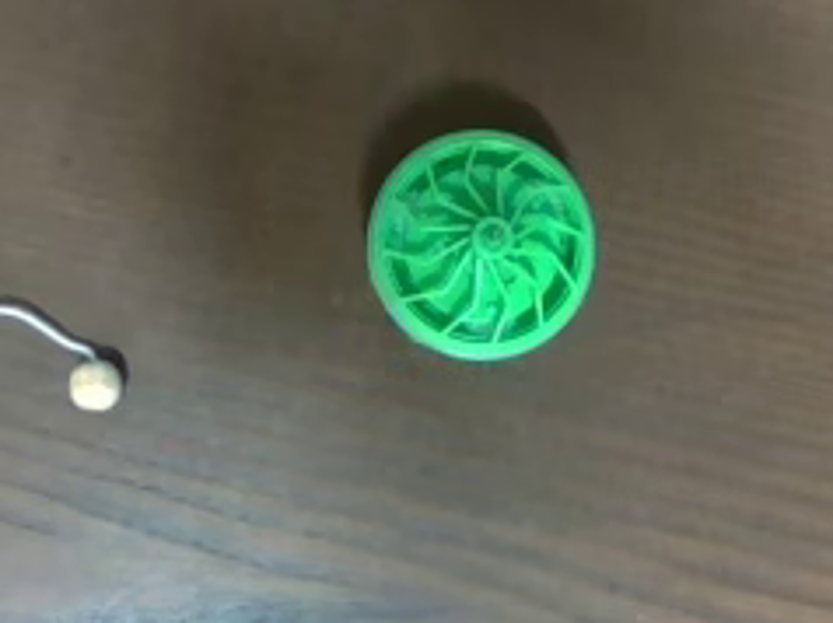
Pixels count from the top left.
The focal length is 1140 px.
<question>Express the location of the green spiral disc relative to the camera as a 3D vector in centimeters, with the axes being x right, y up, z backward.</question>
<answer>(1.9, 2.7, -25.2)</answer>
